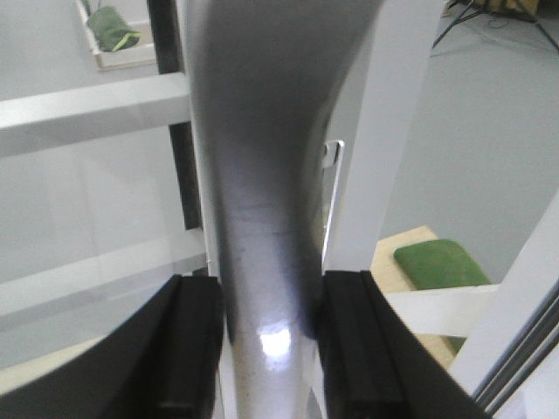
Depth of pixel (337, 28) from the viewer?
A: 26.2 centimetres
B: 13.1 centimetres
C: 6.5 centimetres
C
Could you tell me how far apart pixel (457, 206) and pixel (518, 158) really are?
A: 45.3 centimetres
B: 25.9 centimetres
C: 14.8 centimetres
A
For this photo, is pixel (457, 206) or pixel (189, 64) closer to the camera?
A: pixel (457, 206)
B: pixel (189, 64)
B
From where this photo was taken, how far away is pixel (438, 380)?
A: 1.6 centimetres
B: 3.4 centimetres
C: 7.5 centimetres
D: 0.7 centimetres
C
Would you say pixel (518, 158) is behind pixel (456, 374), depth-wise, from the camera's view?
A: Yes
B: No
A
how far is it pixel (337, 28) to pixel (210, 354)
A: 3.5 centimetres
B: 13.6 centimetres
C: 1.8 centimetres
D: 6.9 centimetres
D
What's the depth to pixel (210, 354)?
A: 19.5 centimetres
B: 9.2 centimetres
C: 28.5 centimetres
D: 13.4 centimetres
B
